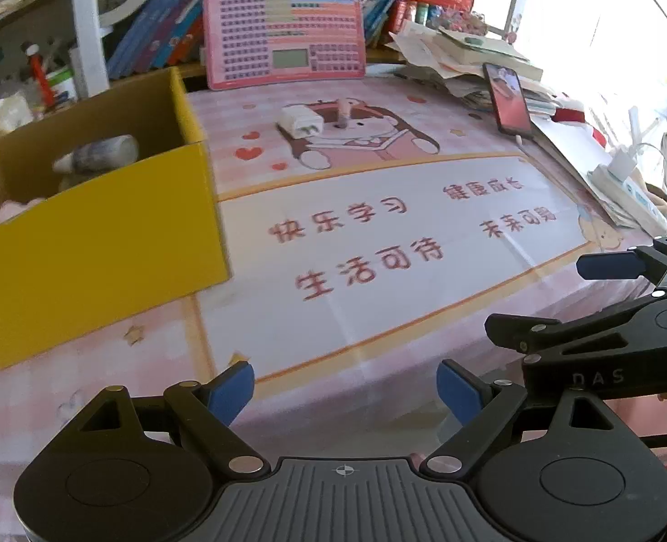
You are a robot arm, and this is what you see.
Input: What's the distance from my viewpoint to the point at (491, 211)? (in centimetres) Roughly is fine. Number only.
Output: 35
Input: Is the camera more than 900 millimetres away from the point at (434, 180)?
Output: No.
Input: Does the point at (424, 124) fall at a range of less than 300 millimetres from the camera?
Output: No.
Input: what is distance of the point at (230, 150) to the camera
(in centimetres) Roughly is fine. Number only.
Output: 38
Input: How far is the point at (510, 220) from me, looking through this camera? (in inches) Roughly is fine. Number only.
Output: 13
